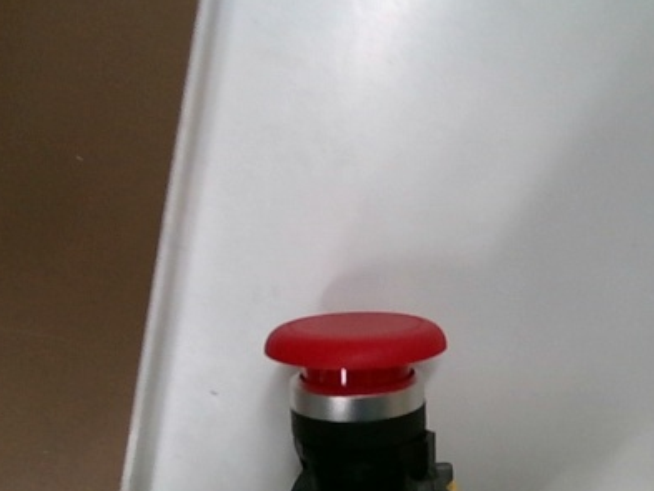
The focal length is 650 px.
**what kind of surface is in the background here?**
A smooth, pale grey-white surface with a raised edge, next to a plain brown area on the left.

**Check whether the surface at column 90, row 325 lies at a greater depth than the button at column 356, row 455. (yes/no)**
Yes

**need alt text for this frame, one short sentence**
A red mushroom-head push button with a silver collar and black body against a pale surface.

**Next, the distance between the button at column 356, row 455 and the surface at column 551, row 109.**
9.6 cm

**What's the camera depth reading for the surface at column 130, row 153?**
31.9 cm

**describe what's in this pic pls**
A red mushroom-style push button with a metallic ring and black base sits at the bottom of the frame, in front of a light grey-white panel-like surface with a brown area to the left.

